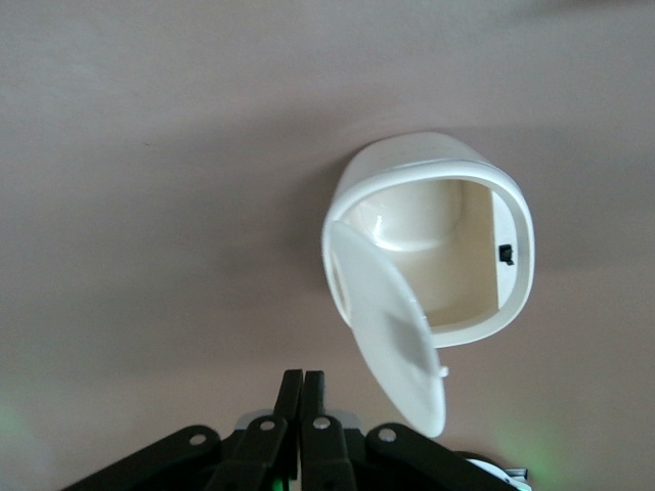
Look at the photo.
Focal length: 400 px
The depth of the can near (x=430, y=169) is 22.8 centimeters.
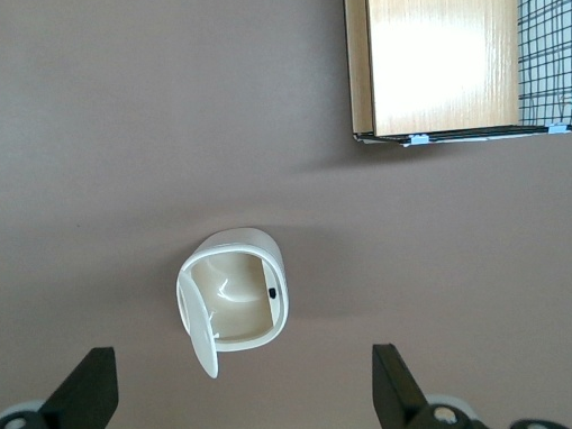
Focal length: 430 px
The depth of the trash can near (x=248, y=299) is 65.5 centimeters.
